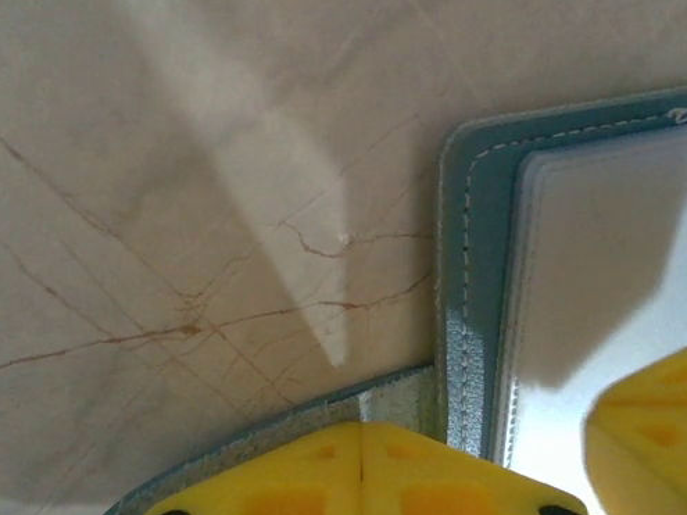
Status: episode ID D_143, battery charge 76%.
**Along the viewing direction, how far away is point [453, 85]? Roughly is fine.**
7 centimeters

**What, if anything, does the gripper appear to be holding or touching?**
The yellow fingers overlap the teal item with clear sleeves in the view, but whether they are gripping it is not clear.

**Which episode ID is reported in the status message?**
Episode ID D_143.

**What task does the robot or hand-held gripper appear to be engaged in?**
It appears to be handling or positioning a teal holder with clear plastic sleeves.

**What's the depth to the card holder near [469, 328]? Roughly is fine.**
9 centimeters

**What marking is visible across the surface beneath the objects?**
The pale surface has thin, brownish, marble-like veins running across it.

